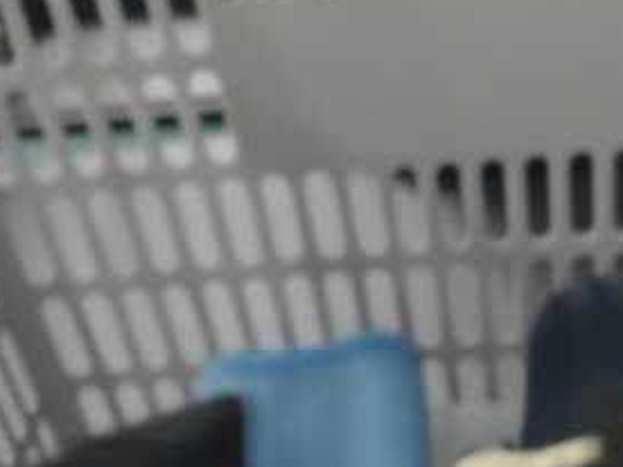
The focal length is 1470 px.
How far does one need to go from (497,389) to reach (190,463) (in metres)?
0.39

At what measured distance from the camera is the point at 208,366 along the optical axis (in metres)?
0.49

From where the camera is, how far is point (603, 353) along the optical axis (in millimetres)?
446

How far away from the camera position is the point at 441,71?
1.530 feet

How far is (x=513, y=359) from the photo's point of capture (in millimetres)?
512

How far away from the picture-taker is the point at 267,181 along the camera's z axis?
0.51 metres

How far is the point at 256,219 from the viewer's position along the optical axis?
0.50 meters

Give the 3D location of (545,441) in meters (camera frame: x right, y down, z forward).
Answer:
(0.068, 0.060, 0.419)

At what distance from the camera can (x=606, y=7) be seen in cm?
44.9

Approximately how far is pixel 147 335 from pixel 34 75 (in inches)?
4.37

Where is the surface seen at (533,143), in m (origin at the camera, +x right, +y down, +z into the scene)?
(0.072, -0.029, 0.477)

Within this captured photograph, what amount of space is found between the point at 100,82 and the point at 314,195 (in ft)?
0.27

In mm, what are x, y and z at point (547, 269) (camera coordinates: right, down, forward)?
(81, 12, 503)

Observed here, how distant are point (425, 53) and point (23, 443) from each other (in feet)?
0.69

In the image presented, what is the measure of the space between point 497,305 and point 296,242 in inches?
2.89

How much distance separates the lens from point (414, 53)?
1.521 ft

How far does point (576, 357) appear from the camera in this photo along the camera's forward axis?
17.62 inches

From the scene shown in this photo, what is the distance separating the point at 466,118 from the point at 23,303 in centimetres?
17.2
